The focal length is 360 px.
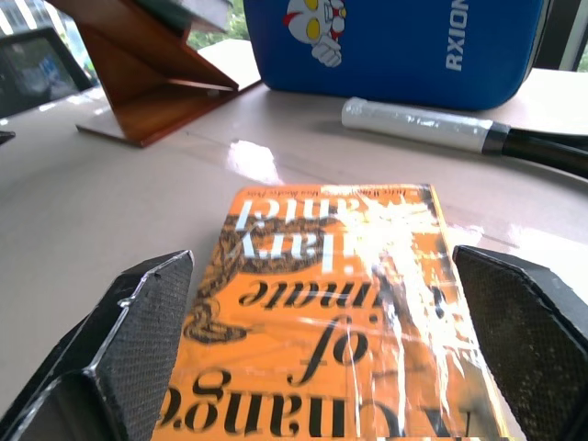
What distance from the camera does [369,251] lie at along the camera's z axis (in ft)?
0.621

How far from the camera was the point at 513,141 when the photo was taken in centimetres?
28.2

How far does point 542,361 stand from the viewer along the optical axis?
65 mm

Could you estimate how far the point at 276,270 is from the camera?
0.189 m

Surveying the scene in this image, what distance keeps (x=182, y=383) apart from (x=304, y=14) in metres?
0.397

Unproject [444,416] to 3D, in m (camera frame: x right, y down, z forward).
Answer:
(0.053, 0.067, 0.122)

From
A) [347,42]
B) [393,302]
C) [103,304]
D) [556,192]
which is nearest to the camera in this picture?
[103,304]

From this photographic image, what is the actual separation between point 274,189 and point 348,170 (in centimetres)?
9.3

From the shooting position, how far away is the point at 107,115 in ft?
1.644

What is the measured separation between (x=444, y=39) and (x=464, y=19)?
0.023m

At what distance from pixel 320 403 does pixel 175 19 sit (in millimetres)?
408

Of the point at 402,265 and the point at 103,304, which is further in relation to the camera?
the point at 402,265

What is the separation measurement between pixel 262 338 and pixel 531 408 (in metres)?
0.109

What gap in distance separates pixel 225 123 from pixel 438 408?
37.8cm

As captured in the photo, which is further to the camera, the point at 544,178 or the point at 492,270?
the point at 544,178

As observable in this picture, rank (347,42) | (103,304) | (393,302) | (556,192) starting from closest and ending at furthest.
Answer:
(103,304) < (393,302) < (556,192) < (347,42)

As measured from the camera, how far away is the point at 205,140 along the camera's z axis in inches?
15.84

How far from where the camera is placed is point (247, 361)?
15.3 centimetres

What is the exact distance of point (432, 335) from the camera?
0.478ft

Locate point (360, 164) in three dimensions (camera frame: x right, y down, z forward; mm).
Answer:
(62, -49, 318)

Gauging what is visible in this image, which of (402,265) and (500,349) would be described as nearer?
(500,349)

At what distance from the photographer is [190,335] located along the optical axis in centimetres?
16.6

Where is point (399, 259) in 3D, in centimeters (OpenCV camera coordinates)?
(5.5, 1.9, 18.1)
